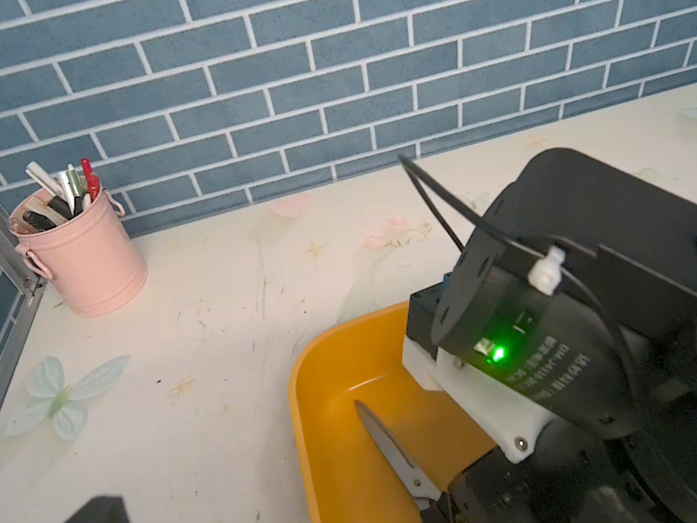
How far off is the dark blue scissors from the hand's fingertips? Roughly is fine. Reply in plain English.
It's 28 cm.
